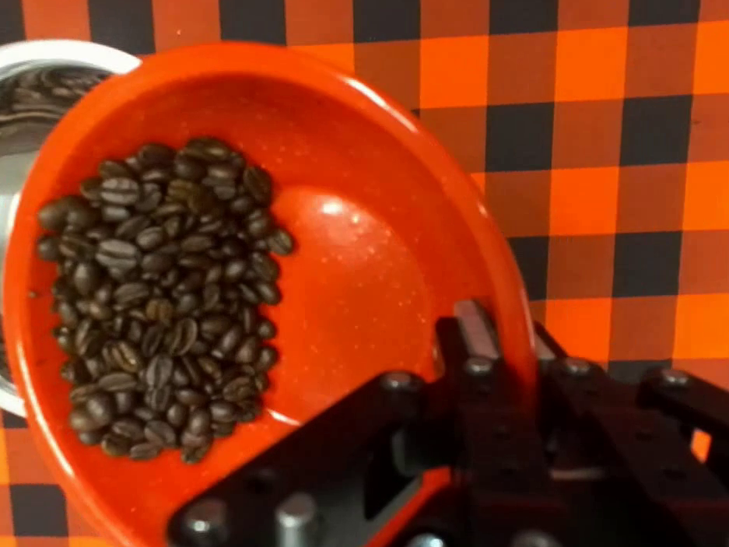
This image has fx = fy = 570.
In camera coordinates, the spot at (703, 310) has a depth of 13.9 inches.
The picture puts the spot at (66, 96) at a depth of 12.0 inches.
From the viewpoint of this photo, the spot at (394, 447) is 4.5 inches away.
Of the two, the spot at (257, 503) and the spot at (173, 270), the farther is the spot at (173, 270).
